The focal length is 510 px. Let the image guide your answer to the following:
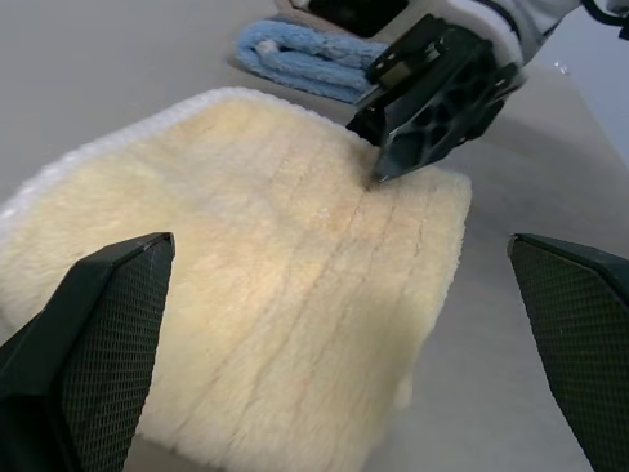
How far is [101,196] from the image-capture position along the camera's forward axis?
0.15 metres

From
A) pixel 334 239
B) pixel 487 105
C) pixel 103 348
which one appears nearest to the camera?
pixel 103 348

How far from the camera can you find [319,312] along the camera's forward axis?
14.5cm

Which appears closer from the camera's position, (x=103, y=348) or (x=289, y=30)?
(x=103, y=348)

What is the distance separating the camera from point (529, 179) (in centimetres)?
34.7

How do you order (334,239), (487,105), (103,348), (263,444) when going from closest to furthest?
(103,348) < (263,444) < (334,239) < (487,105)

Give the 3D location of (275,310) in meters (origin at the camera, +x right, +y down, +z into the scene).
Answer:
(-0.011, 0.020, 0.140)

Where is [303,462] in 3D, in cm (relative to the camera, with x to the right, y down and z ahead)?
(-0.3, 5.5, 12.6)

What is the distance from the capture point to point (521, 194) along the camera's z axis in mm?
327

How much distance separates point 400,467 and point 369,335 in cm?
3.7

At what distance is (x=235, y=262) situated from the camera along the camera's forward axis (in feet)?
0.49

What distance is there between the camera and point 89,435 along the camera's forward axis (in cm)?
6.5

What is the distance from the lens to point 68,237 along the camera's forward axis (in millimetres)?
144

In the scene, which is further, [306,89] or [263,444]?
[306,89]

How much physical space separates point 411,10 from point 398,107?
7.1cm

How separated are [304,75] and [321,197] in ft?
0.70

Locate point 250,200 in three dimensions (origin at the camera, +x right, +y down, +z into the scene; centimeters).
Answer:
(-2.2, -1.2, 17.8)

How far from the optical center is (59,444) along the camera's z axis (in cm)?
6.0

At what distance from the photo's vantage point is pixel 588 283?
0.08m

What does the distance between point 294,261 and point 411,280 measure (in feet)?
0.13

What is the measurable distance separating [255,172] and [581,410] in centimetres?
14.0

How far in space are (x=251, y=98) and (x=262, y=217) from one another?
82 mm

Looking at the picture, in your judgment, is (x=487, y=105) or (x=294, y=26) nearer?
(x=487, y=105)
